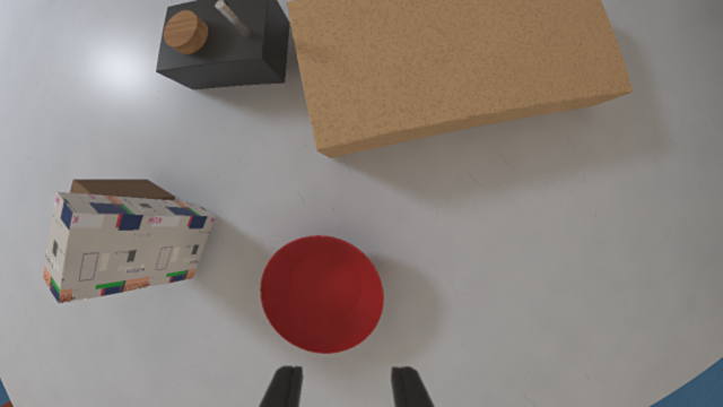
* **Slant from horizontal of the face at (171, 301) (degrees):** 0°
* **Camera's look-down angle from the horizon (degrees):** 86°
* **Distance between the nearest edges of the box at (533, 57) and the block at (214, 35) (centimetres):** 1.4cm
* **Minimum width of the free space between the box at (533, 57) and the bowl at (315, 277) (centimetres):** 5.4cm
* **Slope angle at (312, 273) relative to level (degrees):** 0°
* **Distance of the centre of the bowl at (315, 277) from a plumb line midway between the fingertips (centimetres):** 4.5cm
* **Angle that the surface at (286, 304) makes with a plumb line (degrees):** 40°
